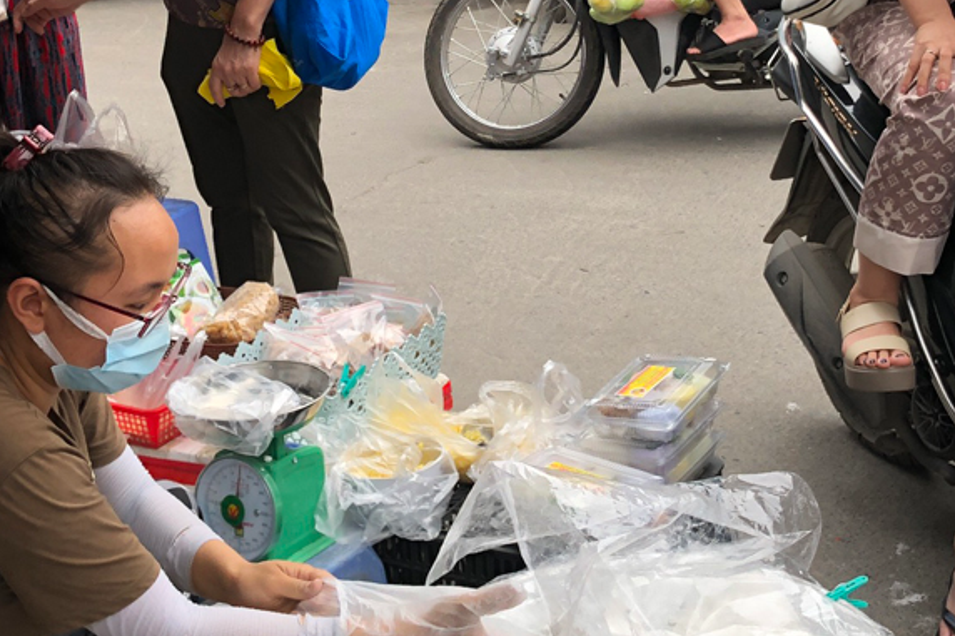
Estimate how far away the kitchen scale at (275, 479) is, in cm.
257.8
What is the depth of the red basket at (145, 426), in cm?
281.2
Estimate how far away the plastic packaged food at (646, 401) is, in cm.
296.9
